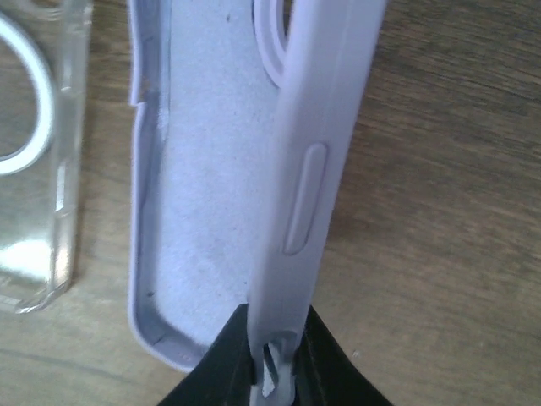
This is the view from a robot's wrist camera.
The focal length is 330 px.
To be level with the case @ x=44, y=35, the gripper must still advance 0.048 m.
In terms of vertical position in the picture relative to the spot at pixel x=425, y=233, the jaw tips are further down.
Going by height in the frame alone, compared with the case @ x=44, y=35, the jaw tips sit lower.
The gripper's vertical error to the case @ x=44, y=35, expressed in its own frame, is 0.076 m up.
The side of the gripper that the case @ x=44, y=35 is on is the left.
